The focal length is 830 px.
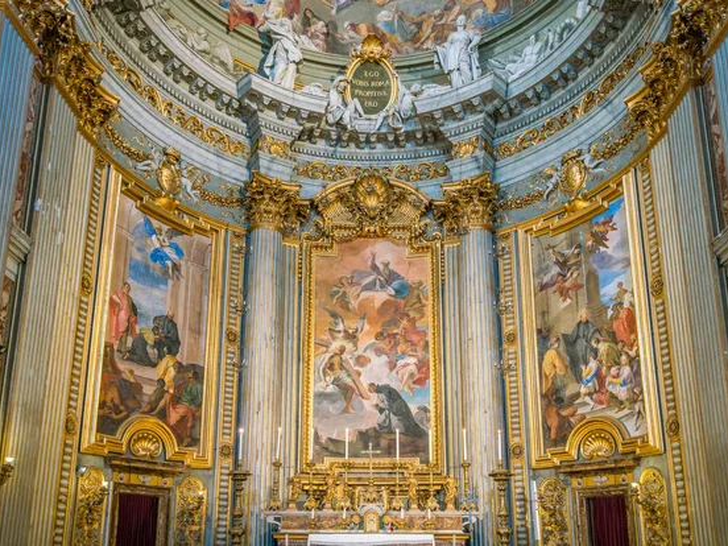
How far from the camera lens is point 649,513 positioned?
41.7ft

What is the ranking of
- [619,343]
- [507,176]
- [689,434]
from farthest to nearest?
[507,176] → [619,343] → [689,434]

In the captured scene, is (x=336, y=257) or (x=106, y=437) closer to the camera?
(x=106, y=437)

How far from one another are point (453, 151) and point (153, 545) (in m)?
9.87

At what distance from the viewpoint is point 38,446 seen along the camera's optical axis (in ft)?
38.1

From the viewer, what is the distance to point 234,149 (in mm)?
17777

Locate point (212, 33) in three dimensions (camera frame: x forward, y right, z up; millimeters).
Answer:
(18047, -3260, 5169)

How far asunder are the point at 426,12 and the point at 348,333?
25.9 ft

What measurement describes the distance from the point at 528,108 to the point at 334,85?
4.41 meters

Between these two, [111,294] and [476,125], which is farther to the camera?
[476,125]

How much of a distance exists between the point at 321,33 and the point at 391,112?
2.77m

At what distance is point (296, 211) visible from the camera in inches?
702

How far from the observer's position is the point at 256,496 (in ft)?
50.2

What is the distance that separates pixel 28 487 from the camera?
36.4ft

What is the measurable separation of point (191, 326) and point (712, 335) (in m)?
9.34

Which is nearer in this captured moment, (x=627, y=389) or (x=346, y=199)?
(x=627, y=389)

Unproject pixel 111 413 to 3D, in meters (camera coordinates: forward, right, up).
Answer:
(13.85, -4.18, -2.32)

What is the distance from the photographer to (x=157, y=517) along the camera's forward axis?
14417 mm

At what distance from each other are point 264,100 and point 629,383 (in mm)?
9315

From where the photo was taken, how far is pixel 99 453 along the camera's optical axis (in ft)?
43.5

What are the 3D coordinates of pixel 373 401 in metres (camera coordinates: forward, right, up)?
(16.87, 0.20, -2.60)

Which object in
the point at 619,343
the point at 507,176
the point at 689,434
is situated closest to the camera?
the point at 689,434

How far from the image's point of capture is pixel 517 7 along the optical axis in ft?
60.6
